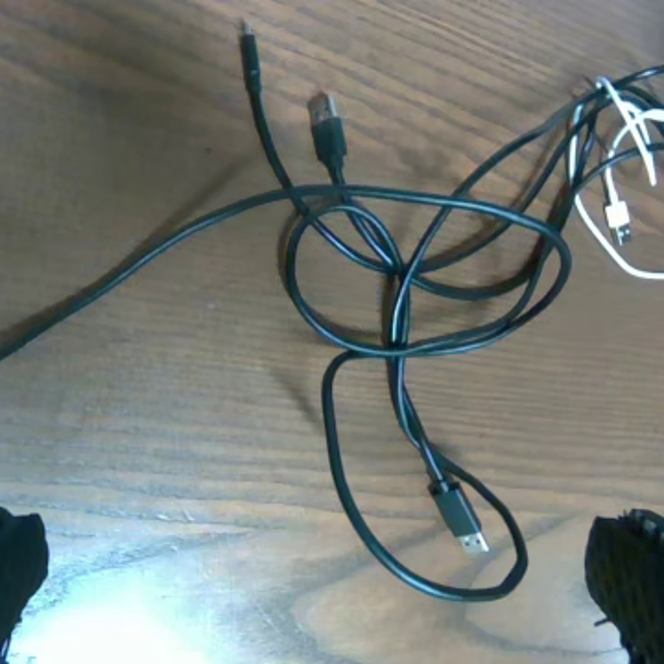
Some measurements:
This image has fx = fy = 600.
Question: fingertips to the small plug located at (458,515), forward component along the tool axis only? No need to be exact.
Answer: about 6 inches

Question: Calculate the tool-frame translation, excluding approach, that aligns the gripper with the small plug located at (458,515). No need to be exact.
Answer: right by 3 inches / down by 6 inches

